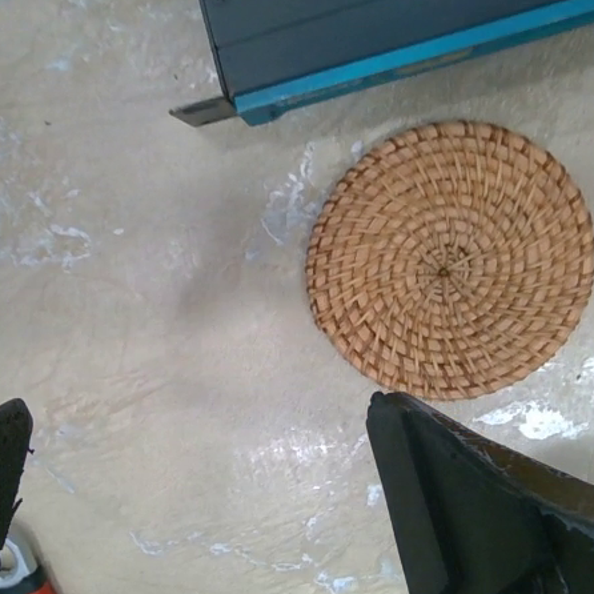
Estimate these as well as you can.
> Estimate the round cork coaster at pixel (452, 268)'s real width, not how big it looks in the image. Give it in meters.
around 0.106 meters
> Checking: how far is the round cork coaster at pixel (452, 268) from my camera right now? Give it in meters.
around 0.219 meters
